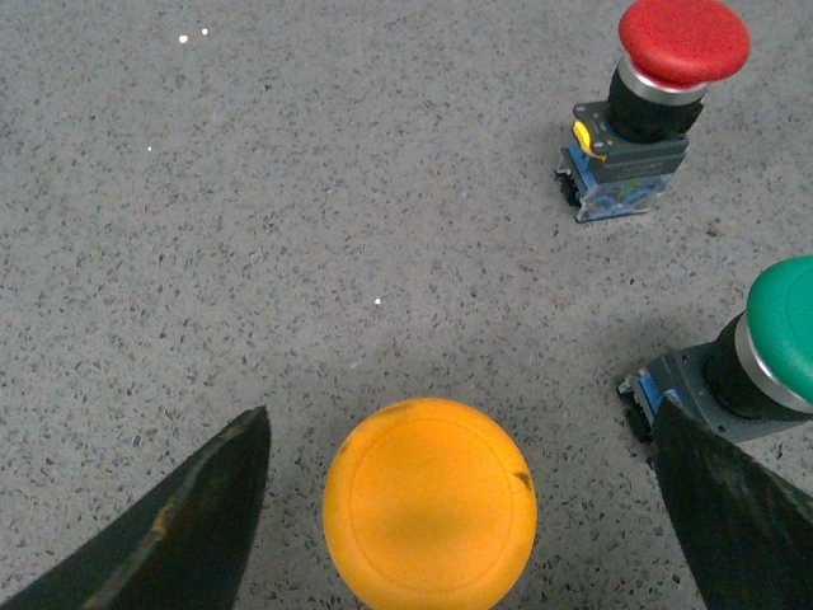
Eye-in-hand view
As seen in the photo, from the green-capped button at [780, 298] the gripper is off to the left.
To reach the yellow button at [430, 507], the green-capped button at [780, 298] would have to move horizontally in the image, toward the left.
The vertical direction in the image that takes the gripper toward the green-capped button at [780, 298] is up.
